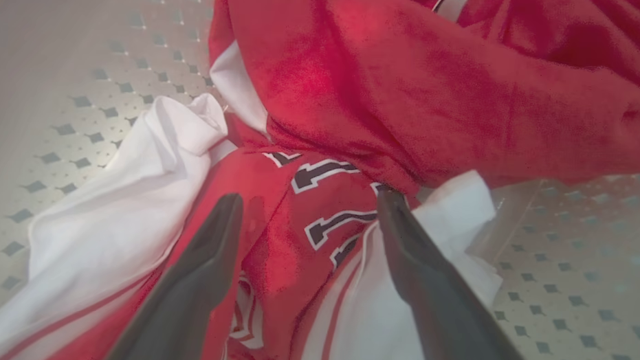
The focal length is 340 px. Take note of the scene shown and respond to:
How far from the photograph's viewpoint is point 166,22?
0.414 feet

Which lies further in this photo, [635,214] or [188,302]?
[635,214]

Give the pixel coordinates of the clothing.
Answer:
(426, 73)

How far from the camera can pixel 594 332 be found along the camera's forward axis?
5.19 inches

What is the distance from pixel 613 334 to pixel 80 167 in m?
0.214

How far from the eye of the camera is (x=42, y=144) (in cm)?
11.1

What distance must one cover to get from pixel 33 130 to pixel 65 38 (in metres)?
0.032

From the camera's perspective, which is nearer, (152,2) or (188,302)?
(188,302)

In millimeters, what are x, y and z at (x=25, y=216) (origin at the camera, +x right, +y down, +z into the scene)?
(-107, 14, 118)

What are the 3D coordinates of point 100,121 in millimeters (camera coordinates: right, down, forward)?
(-87, -23, 128)

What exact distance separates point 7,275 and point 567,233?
0.783 ft

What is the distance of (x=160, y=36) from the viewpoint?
128mm

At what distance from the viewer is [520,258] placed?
0.180 metres

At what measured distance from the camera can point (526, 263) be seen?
17.5cm

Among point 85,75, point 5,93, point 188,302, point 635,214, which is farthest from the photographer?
point 635,214

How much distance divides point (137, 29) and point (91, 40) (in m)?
0.018

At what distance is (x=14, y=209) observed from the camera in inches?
4.46

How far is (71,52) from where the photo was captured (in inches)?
4.02
